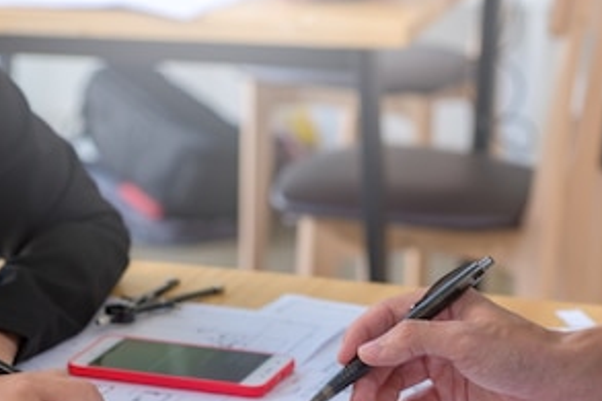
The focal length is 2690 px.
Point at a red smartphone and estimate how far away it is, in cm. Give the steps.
Pixel: (181, 365)
Edge pixels: (72, 358), (288, 373)
Size in the image = √((288 - 72)² + (373 - 358)²) = 217 px
Actual size ≈ 13.2 cm
Depth = focal length × actual size / size in the image = 2690 × 13.2 / 217 = 163.6 cm
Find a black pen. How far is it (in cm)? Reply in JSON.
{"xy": [9, 369], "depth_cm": 160.8}
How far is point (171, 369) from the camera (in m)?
1.63
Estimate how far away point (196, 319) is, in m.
1.75
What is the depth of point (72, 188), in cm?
186.6
